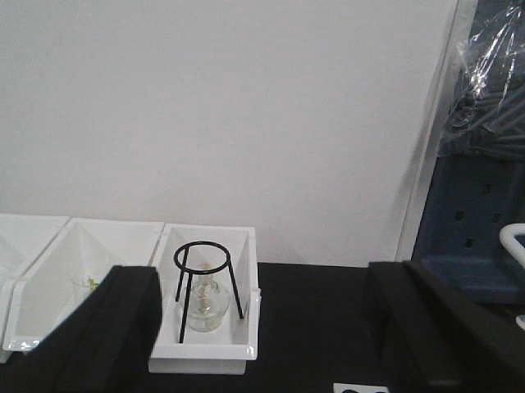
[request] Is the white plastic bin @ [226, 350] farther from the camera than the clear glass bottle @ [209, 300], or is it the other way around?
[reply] The clear glass bottle
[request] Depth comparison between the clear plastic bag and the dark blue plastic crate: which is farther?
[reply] The dark blue plastic crate
